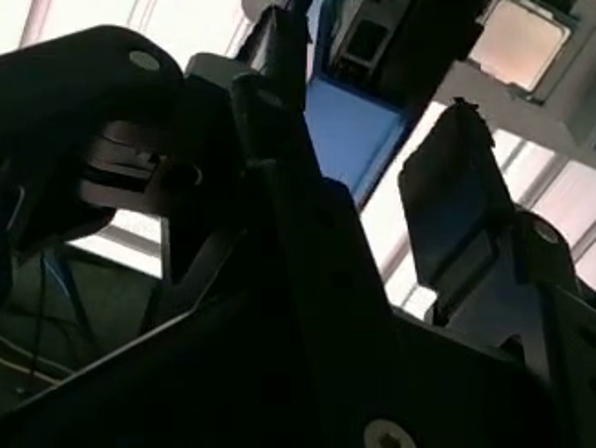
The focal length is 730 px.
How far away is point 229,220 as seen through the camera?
0.10 m

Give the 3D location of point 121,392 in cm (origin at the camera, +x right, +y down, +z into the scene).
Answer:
(-1.6, 1.5, 6.9)

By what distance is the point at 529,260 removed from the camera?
10.9 cm

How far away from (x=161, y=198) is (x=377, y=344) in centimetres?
4.4

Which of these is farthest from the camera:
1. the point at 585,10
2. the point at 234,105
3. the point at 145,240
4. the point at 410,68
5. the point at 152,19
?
the point at 145,240

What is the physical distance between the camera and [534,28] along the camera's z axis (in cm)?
27.6

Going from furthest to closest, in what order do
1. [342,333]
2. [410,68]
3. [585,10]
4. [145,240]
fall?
[145,240] > [585,10] > [410,68] > [342,333]

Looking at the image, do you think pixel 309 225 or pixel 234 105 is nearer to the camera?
pixel 309 225

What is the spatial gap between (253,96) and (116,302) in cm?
147.6

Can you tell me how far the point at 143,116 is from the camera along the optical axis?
10.0 centimetres

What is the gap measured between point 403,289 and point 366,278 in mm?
305

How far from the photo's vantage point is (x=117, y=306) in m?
1.54

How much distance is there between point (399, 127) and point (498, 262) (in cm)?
4.0

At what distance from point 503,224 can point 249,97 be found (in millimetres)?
47

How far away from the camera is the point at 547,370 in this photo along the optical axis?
3.41 inches

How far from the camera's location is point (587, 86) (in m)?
0.30

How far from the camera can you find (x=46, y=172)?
91mm

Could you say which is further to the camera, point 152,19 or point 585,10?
point 152,19

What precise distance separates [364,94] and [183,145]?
0.05m

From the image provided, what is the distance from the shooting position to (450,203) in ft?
0.43

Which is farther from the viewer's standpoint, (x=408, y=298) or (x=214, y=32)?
(x=408, y=298)

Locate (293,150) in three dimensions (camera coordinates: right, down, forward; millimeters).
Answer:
(-1, -10, 101)

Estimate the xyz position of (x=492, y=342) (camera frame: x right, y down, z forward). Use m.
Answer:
(0.028, 0.017, 0.105)
